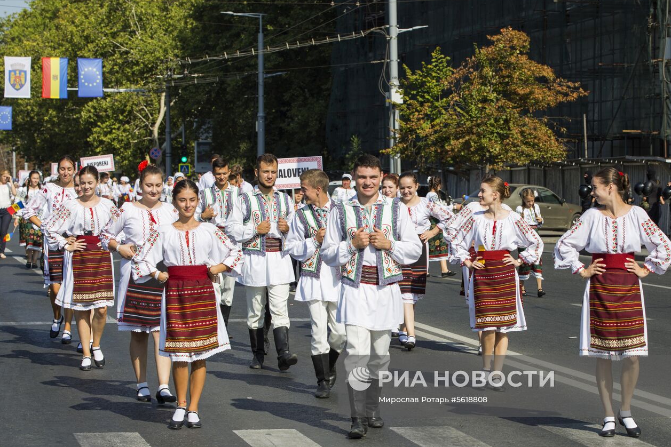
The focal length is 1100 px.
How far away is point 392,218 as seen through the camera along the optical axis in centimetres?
707

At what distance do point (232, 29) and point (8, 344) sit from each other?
4208 cm

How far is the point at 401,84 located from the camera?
35435mm

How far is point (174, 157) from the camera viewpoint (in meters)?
68.6

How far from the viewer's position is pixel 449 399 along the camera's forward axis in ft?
27.1

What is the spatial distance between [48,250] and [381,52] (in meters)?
38.1

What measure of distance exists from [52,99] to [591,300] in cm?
7088

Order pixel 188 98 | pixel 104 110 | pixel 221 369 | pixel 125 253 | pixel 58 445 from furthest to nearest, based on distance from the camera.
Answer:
pixel 104 110
pixel 188 98
pixel 221 369
pixel 125 253
pixel 58 445

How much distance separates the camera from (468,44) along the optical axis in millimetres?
43023

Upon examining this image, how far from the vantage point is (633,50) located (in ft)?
111

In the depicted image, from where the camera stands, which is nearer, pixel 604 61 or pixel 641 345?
pixel 641 345

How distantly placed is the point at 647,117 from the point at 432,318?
864 inches

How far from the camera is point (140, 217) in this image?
8809mm

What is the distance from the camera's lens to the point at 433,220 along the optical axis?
56.9ft

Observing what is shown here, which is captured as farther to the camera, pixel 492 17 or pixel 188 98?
pixel 188 98

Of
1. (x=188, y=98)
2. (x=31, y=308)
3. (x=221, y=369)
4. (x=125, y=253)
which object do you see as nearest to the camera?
(x=125, y=253)

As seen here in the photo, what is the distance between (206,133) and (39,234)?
133ft

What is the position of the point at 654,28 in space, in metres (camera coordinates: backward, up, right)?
(-32.98, 5.85, 9.54)

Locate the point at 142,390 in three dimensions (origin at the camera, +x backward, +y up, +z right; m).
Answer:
(-8.19, -1.24, -1.43)

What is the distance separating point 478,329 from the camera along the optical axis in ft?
29.7

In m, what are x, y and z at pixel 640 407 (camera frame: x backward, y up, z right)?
(-7.85, -1.31, 2.17)

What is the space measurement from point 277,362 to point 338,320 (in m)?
3.10

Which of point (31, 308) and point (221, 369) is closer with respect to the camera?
point (221, 369)
